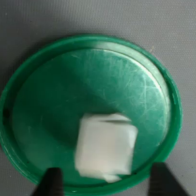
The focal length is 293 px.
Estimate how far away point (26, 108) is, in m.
0.138
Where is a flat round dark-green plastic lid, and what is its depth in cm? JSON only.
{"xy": [34, 72], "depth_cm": 12.9}
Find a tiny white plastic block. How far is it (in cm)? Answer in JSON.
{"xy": [105, 144], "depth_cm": 14.4}
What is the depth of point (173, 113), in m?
0.145
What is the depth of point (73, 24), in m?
0.124
